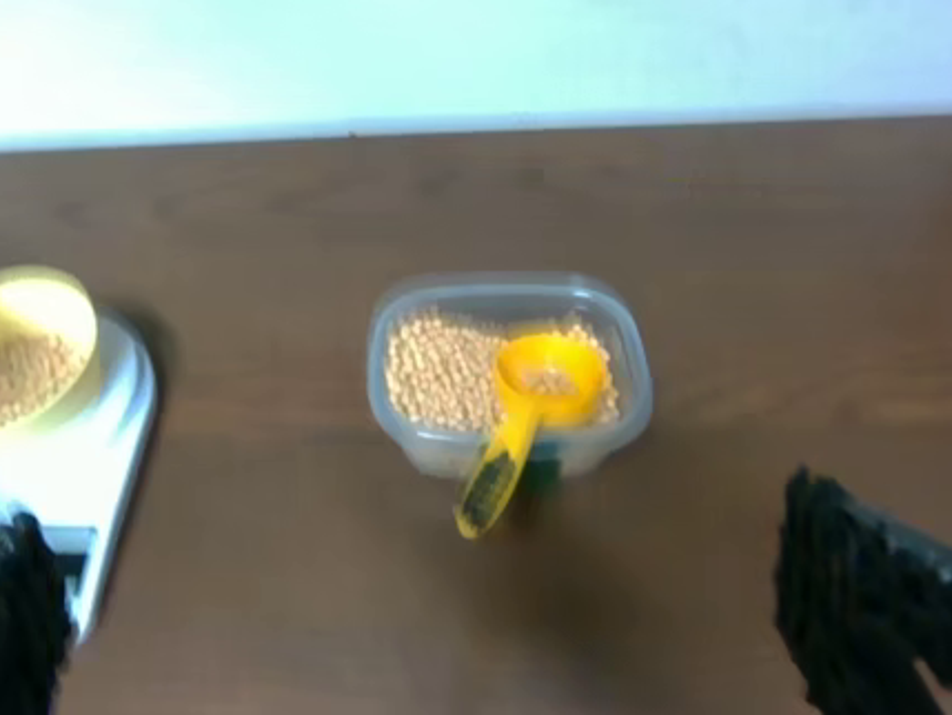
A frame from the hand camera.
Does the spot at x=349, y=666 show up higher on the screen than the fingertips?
no
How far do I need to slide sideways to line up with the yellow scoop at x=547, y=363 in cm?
right by 9.2 cm
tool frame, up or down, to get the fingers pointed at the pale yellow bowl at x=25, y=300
down
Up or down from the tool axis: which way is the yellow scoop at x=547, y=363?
down
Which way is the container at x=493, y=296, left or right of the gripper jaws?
right
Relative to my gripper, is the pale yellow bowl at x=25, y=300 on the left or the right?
left
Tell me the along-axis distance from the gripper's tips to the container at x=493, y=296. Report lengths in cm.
34.6 cm
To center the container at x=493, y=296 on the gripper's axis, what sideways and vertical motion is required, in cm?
right by 6.0 cm, then down by 10.9 cm
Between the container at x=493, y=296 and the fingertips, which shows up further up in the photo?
the container at x=493, y=296
